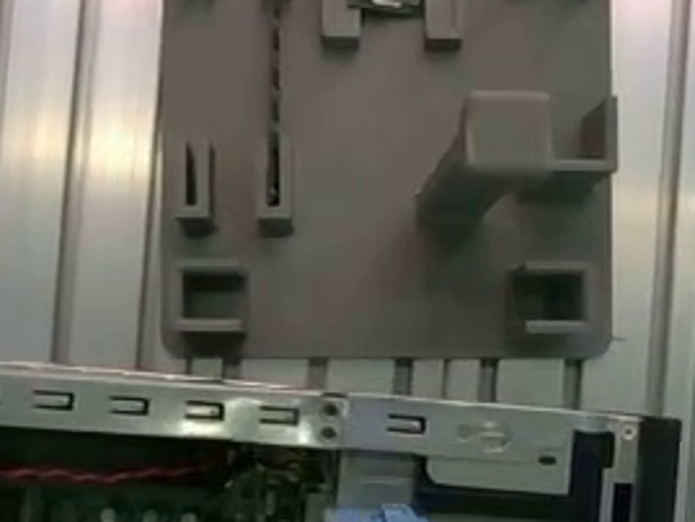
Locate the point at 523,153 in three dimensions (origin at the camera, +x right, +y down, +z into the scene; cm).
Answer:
(5.7, -3.4, 33.9)

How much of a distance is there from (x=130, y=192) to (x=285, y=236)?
0.076 metres

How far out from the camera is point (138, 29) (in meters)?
0.492

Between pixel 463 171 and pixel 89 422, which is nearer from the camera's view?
pixel 89 422

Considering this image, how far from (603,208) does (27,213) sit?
26.7cm

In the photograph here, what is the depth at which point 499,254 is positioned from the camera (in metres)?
0.477

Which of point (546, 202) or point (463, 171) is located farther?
point (546, 202)

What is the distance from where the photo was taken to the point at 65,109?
1.594 ft

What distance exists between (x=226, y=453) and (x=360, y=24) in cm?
22.7

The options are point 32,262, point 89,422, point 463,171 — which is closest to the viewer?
point 89,422

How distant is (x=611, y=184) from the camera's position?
0.483m

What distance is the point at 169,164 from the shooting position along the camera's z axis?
0.477 metres

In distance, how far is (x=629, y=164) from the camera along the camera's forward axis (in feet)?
1.617

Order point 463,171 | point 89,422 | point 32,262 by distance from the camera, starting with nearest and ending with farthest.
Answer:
1. point 89,422
2. point 463,171
3. point 32,262

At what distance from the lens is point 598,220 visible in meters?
0.481

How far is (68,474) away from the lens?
0.989 feet

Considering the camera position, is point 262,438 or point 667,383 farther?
point 667,383

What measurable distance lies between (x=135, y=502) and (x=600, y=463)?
0.225 m

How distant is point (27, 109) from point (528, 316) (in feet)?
0.820

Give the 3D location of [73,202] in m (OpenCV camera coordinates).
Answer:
(-0.128, -0.027, 0.485)

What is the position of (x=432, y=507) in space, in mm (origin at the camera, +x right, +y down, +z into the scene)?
(27, 77, 313)

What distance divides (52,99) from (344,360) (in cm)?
18.2

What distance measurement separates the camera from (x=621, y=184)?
0.492 m
